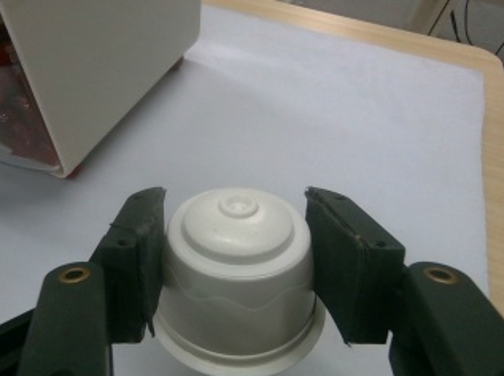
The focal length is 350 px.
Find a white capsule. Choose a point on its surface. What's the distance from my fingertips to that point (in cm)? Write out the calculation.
Where the fingertips would meet: pixel (230, 210), depth ≈ 11.2 cm
White capsule: pixel (237, 275), depth ≈ 7.8 cm
Ahead = object depth - fingertip depth = 7.8 - 11.2 = -3.4 cm
Right of the fingertips ≈ -0.1 cm
Down from the fingertips ≈ 1.3 cm
Distance = √(ahead² + right² + down²) = √((-3.4)² + (-0.1)² + 1.3²) = 3.6 cm
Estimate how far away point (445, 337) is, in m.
0.052
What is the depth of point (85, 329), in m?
0.053
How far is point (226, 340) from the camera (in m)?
0.083
